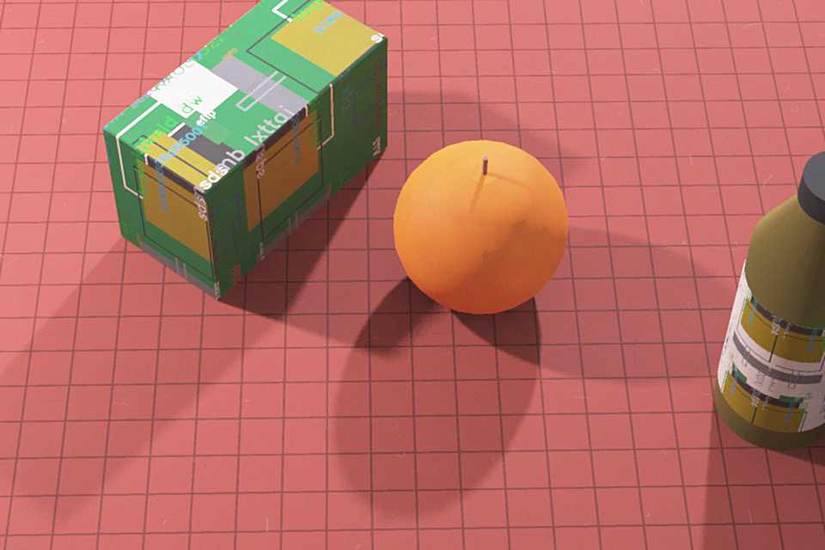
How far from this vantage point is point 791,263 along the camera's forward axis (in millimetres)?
741

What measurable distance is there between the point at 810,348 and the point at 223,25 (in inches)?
15.59

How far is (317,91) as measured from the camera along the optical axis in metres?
0.855

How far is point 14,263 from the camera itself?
889 mm

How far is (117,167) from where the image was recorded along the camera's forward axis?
855 mm

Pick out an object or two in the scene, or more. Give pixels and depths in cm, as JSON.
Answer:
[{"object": "box", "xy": [248, 138], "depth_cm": 83.6}]

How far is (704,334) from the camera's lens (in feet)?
2.846

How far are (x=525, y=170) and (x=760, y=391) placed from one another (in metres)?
0.147

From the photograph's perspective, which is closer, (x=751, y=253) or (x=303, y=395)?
(x=751, y=253)

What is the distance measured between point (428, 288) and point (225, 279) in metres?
0.102

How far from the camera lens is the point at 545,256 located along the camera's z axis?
0.832 metres

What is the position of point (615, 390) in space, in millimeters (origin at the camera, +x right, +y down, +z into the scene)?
(95, 54, 846)

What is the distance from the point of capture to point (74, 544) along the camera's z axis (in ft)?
2.595

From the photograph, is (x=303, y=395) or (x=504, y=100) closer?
(x=303, y=395)

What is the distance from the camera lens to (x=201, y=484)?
0.811 m

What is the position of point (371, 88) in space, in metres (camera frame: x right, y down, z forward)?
(-0.020, -0.092, 0.893)

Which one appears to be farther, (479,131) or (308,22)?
(479,131)

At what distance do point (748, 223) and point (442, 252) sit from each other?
18.0 cm
